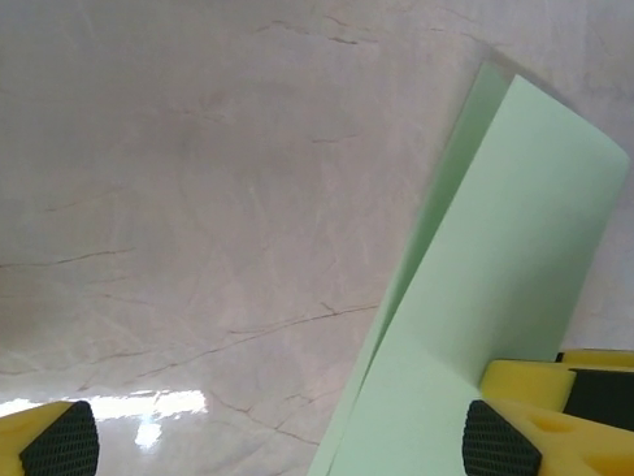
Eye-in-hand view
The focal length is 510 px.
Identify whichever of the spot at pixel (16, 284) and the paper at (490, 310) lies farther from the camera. paper at (490, 310)
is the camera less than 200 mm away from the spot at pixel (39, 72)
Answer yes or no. yes
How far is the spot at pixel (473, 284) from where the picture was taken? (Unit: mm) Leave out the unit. 206
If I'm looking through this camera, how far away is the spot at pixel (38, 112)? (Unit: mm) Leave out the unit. 96
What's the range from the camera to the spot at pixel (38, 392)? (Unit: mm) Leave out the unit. 109
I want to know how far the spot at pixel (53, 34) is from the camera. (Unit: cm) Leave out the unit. 9.5
